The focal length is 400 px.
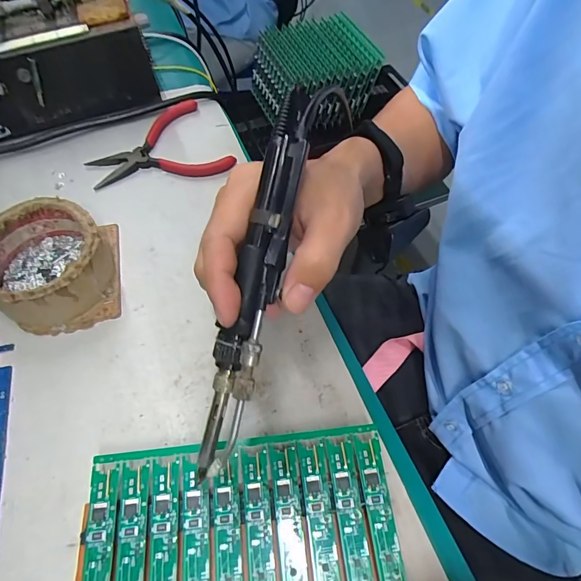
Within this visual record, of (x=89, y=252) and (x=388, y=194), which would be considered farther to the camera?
(x=388, y=194)

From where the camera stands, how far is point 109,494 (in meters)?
0.221

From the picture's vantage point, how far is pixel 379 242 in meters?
0.316

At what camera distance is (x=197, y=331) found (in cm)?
28.7

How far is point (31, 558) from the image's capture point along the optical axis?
216mm

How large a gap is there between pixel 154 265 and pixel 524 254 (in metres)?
0.276

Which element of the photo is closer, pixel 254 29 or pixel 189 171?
pixel 189 171

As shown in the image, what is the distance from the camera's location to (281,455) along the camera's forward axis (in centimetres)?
23.3

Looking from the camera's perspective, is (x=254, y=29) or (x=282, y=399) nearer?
(x=282, y=399)

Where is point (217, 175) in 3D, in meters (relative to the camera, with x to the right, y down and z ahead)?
(-0.066, -0.104, 0.360)

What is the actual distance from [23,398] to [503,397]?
356mm

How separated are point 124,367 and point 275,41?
0.659 m

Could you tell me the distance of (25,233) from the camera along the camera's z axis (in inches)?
11.93

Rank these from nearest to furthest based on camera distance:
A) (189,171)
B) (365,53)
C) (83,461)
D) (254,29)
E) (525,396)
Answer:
(83,461) → (525,396) → (189,171) → (365,53) → (254,29)

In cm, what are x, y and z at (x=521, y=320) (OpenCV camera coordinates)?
(17.9, 2.3, 30.7)

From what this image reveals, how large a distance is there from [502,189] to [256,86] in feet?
2.048

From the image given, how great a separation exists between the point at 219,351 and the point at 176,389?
7.7cm

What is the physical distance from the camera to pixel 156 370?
0.272 meters

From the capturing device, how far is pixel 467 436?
1.258 ft

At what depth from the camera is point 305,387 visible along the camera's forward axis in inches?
10.55

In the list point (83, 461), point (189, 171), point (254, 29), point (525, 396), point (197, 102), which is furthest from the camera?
point (254, 29)

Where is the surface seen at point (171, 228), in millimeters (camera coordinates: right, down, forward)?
(-100, -52, 333)

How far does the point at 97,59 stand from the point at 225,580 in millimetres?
403
